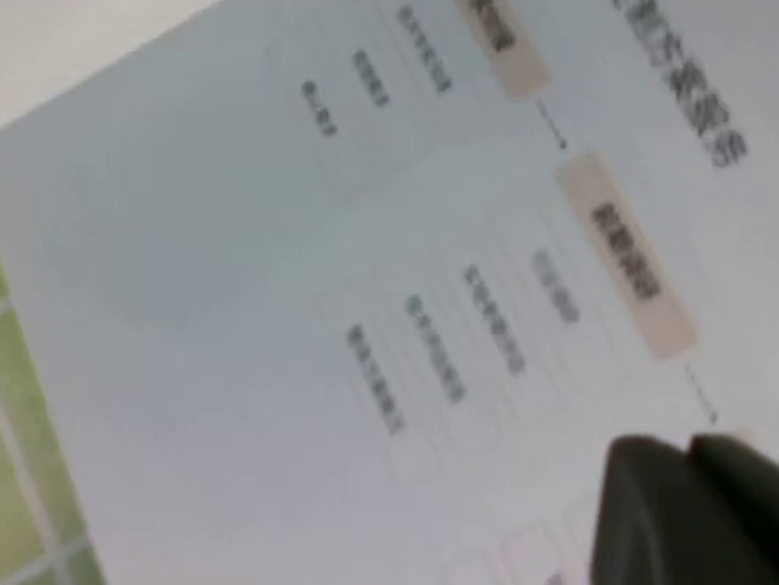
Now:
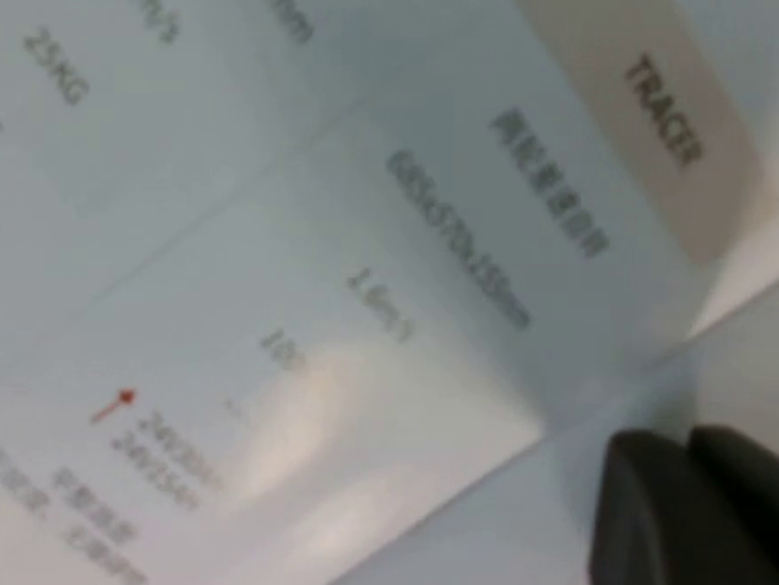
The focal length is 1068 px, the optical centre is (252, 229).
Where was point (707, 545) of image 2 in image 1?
on the gripper
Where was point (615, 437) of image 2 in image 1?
on the gripper
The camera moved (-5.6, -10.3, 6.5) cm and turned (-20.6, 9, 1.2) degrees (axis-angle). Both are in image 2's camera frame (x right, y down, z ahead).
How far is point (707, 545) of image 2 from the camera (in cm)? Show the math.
Same point in image 1: it moves with the camera, so can't triangulate
Estimated depth ≈ 9.2 cm
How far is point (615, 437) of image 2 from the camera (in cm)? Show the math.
Same point in image 1: it moves with the camera, so can't triangulate
Estimated depth ≈ 11.5 cm
